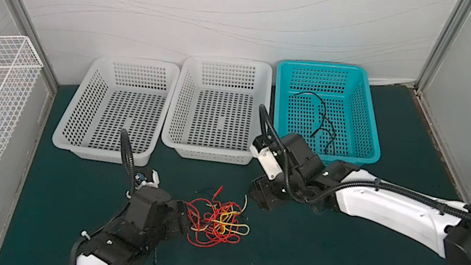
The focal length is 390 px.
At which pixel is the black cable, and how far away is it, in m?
(325, 119), 1.159 m
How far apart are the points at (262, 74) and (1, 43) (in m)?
0.691
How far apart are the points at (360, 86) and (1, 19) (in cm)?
99.5
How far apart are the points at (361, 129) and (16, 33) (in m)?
0.989
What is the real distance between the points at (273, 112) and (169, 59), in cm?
38.0
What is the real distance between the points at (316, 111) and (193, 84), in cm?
38.6
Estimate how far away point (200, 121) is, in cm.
114.8
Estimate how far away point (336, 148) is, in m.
1.092
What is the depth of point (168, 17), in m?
1.083
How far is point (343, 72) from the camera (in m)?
1.165
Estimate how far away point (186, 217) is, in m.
0.775
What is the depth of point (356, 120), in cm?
111.2
